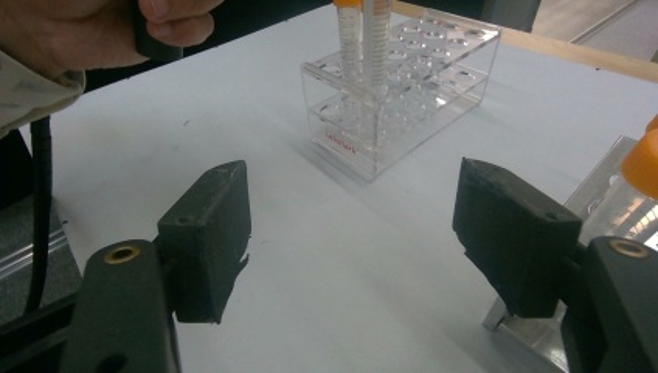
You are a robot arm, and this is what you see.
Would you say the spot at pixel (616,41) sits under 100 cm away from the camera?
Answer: No.
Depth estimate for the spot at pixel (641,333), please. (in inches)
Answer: 1.9
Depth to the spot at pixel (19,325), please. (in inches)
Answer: 2.4
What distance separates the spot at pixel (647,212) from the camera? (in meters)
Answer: 0.098
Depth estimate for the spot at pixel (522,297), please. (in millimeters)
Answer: 77
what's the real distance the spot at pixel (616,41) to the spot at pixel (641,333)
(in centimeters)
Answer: 259.9
